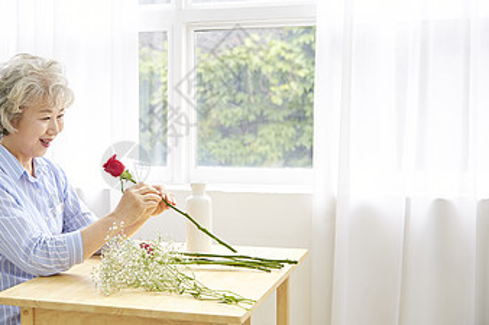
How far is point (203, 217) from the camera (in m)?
2.27
